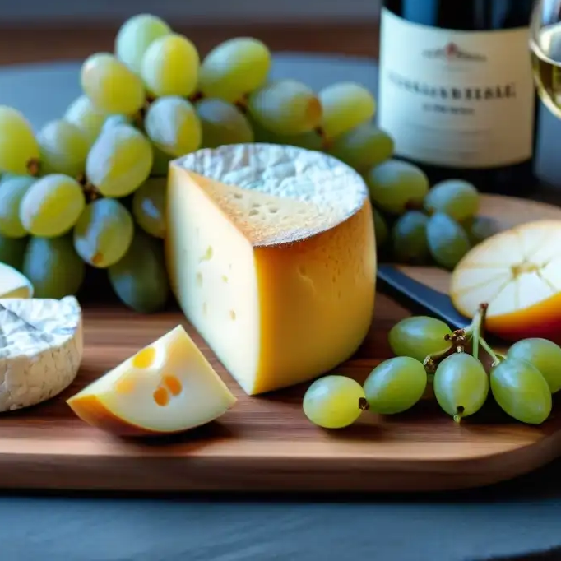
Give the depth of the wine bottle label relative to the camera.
87.8 cm

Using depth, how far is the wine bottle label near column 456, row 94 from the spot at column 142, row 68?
15.1 cm

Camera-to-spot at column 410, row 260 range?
85.6 cm

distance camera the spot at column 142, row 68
83.1 cm

